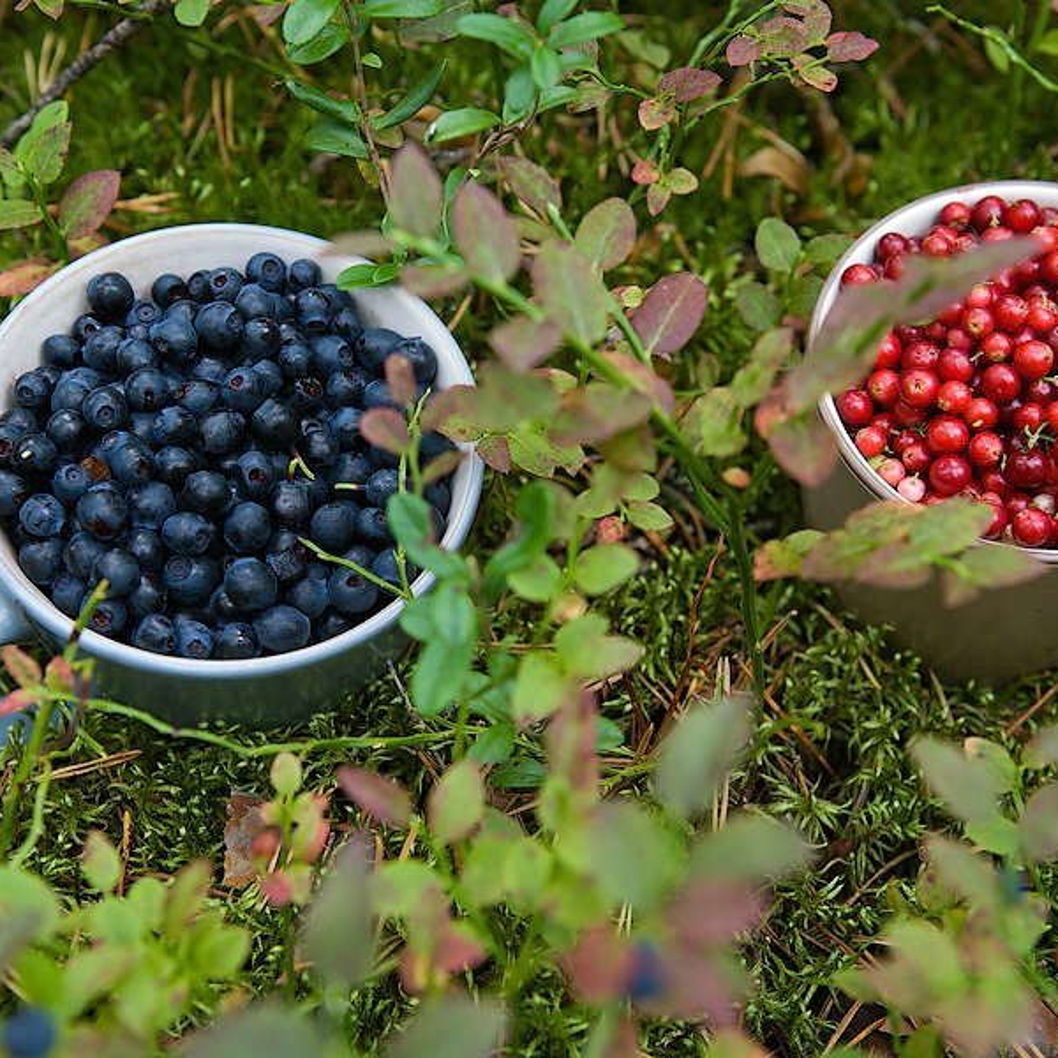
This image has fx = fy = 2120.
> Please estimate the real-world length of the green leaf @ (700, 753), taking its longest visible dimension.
approx. 2.0 cm
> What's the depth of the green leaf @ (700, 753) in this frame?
approx. 32.9 cm
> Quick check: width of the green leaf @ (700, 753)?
approx. 1.1 cm
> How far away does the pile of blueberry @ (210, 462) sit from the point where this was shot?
approx. 42.8 cm
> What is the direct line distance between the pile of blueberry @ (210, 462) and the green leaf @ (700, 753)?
approx. 14.4 cm
